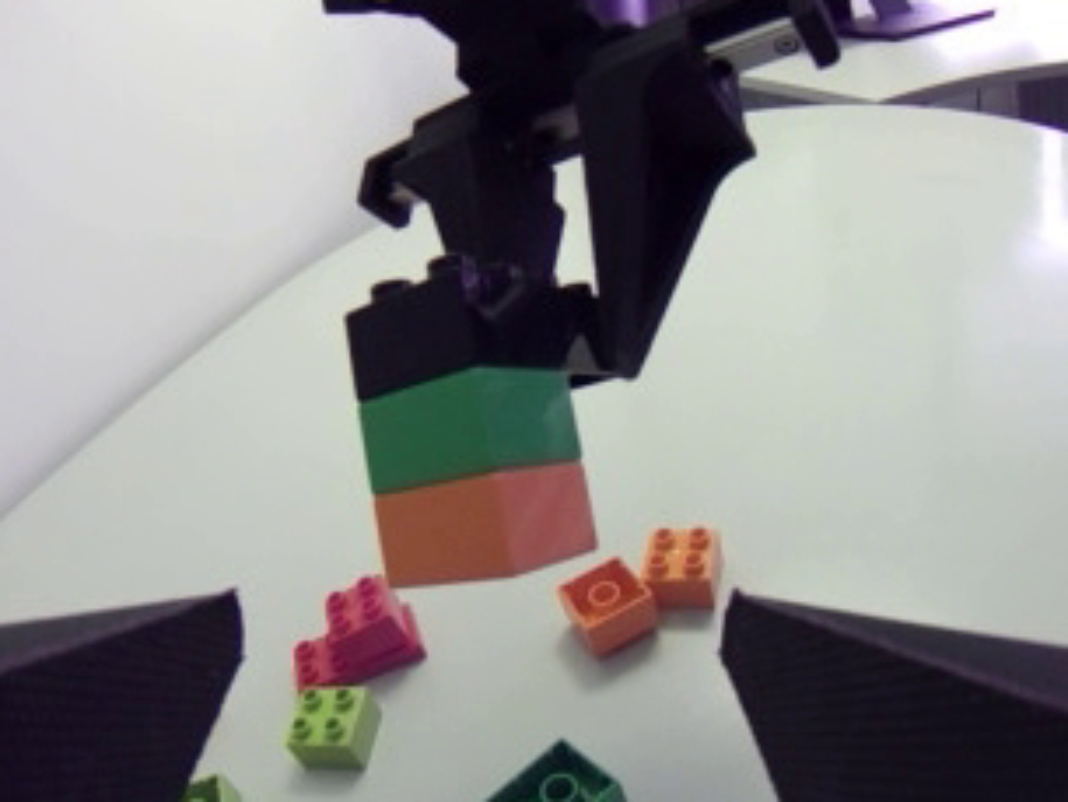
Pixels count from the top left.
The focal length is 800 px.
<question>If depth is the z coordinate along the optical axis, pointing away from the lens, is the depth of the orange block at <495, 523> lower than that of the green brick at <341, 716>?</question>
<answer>yes</answer>
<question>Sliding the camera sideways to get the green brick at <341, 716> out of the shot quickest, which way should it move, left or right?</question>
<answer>right</answer>
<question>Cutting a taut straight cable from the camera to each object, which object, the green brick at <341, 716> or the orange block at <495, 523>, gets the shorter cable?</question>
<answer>the orange block</answer>
